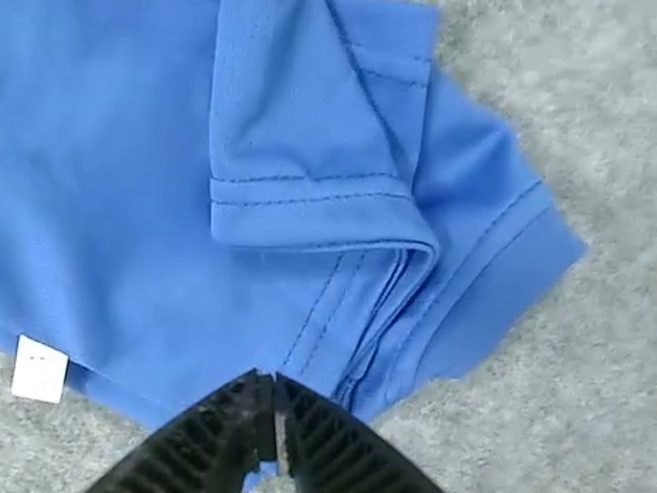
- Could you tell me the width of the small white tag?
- around 0.016 metres
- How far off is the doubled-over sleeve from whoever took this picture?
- around 0.179 metres
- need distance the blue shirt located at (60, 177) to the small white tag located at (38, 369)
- around 0.062 metres
